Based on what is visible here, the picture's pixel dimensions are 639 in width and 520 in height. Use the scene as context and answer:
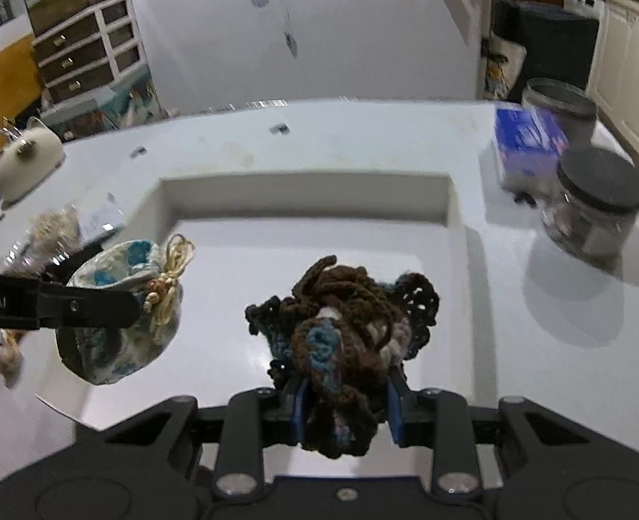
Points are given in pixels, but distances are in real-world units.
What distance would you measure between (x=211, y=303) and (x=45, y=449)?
0.219m

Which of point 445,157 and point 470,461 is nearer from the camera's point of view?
point 470,461

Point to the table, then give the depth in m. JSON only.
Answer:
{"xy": [571, 361], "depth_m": 0.235}

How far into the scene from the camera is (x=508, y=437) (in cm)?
7.5

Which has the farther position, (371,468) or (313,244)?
(313,244)

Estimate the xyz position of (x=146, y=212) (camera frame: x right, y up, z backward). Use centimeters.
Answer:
(-18.9, 5.3, -37.9)

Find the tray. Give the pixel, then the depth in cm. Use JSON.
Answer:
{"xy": [312, 194], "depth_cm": 37.3}

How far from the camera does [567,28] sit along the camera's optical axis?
83.0 centimetres

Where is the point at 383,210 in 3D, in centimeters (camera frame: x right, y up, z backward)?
(6.2, 4.8, -36.6)

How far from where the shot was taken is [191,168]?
0.501 meters

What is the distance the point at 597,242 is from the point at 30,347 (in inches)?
23.49

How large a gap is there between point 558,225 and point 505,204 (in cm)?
6.7

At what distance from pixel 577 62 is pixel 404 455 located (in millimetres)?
1319

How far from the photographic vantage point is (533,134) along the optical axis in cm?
34.6

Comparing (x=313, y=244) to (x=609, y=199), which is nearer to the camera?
(x=609, y=199)

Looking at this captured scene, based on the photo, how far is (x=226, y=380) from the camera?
27.3 cm

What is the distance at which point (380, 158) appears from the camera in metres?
0.445

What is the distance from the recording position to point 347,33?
100.7cm

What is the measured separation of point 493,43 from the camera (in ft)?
3.168
